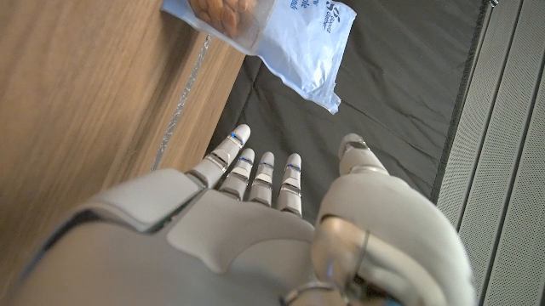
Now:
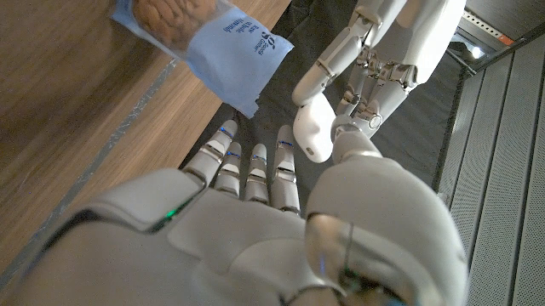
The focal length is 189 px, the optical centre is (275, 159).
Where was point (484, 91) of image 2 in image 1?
[494, 20]
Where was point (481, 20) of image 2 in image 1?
out of view
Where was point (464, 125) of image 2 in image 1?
hidden
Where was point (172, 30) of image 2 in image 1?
[236, 15]
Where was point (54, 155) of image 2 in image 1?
[126, 175]
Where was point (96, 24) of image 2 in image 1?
[150, 21]
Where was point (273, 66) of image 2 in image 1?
[342, 44]
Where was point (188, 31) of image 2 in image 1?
[256, 16]
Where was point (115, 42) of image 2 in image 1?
[164, 38]
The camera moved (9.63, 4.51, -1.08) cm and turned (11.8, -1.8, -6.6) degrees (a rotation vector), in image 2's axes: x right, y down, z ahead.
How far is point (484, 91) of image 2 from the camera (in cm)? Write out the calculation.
In image 1: (494, 20)
Lens distortion: small, but non-square pixels can throw off triangulation
Depth by eye ≈ 171.8 cm
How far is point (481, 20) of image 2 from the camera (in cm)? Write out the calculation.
In image 1: out of view, so can't triangulate
Depth by eye ≈ 164.0 cm
